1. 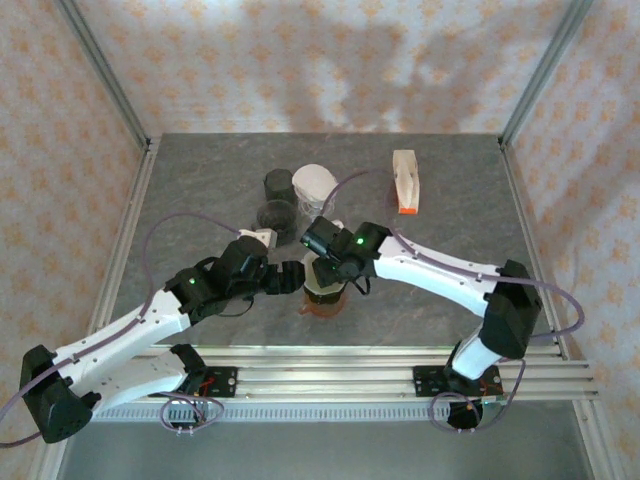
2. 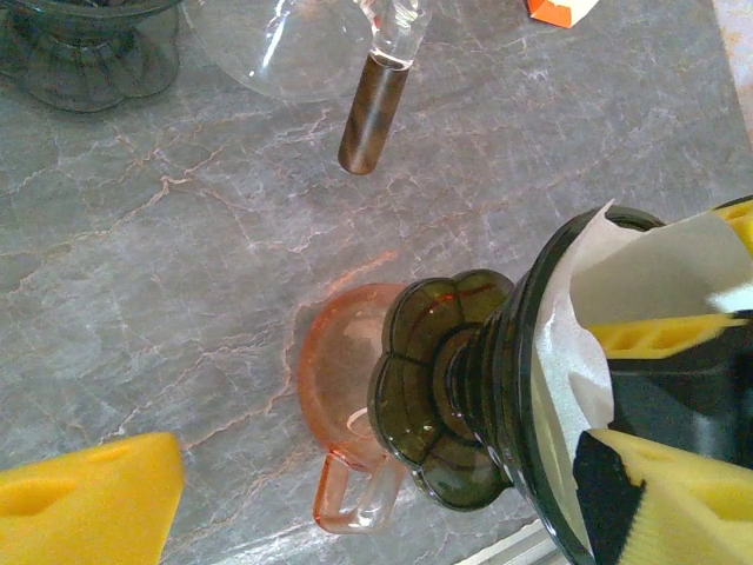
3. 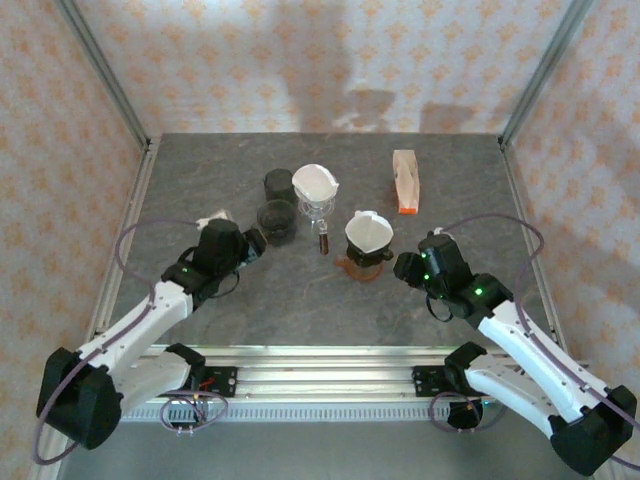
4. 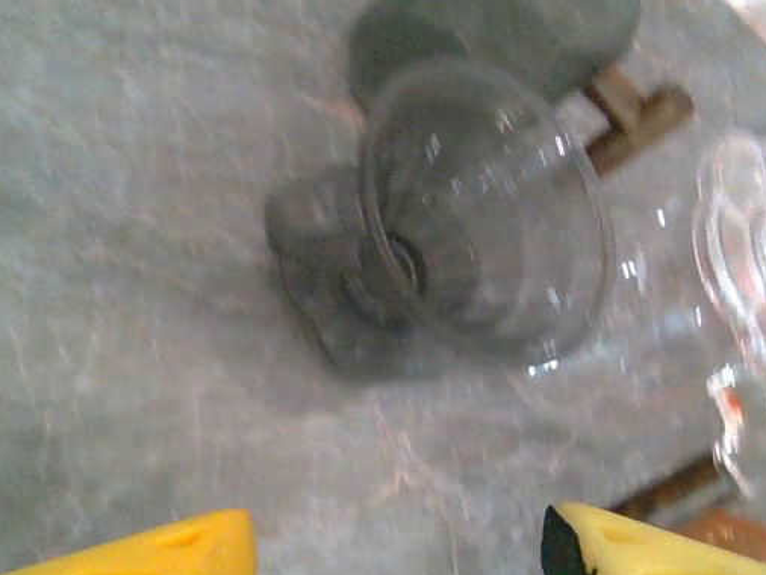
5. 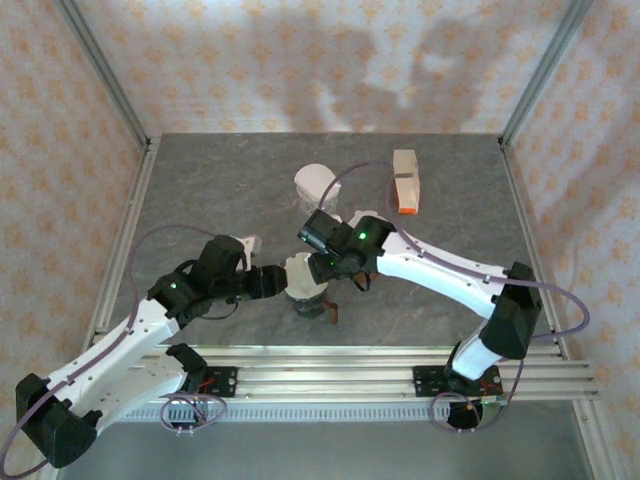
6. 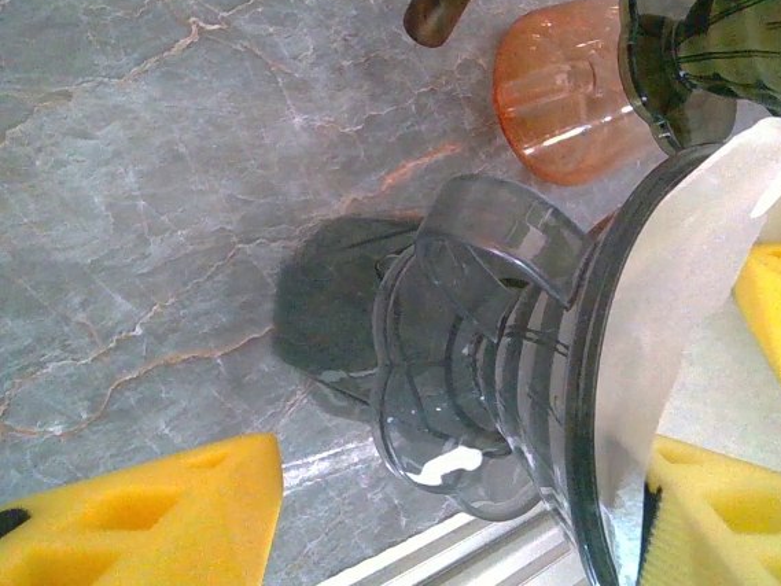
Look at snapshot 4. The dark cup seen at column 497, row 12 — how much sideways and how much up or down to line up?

Right: 34 millimetres and up: 77 millimetres

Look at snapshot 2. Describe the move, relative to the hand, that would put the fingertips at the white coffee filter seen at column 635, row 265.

Right: 68 millimetres, up: 24 millimetres and forward: 43 millimetres

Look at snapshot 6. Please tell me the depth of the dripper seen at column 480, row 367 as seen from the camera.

153 millimetres

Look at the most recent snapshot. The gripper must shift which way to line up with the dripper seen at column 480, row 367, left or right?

Right

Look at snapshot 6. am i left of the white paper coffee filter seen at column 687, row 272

Yes

